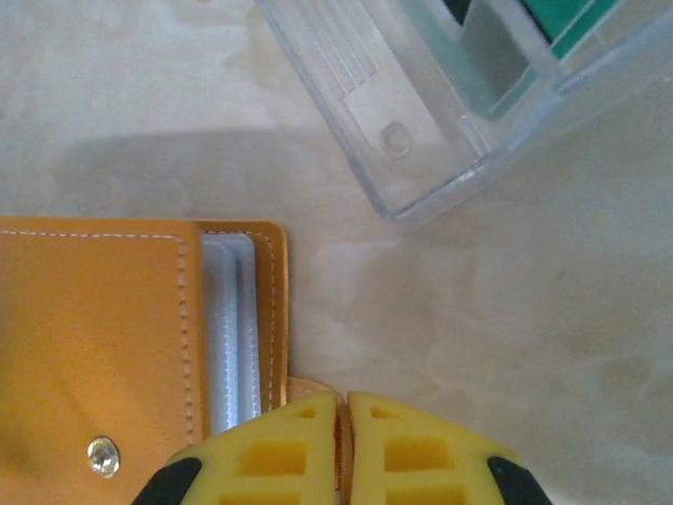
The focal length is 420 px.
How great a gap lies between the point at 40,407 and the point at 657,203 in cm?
13.8

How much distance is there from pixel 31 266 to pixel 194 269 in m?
0.042

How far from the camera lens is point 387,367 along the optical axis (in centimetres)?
10.1

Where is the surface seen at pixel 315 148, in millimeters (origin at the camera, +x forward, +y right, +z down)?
(103, -5, -25)

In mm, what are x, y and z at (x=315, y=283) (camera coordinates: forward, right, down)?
(105, -5, 8)

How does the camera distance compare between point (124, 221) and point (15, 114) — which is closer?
point (124, 221)

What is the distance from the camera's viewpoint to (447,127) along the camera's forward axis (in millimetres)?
91

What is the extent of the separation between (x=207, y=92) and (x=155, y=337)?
0.218ft

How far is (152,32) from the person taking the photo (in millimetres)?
116

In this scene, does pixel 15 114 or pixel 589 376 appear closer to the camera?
pixel 589 376

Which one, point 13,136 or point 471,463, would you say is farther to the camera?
point 13,136

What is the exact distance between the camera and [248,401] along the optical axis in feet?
0.309

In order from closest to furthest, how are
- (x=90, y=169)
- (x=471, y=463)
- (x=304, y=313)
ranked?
(x=471, y=463)
(x=304, y=313)
(x=90, y=169)

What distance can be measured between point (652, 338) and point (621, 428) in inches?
0.78

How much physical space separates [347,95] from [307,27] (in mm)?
20

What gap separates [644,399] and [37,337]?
0.424 ft

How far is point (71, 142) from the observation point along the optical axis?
0.426ft

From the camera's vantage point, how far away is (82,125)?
0.127m

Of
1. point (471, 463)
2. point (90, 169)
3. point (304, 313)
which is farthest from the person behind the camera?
point (90, 169)

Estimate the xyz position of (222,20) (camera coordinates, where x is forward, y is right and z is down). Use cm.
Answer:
(10.9, -3.0, -6.0)

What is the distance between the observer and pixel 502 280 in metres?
0.091

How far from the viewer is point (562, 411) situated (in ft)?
0.291

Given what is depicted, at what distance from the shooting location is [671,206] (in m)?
0.079
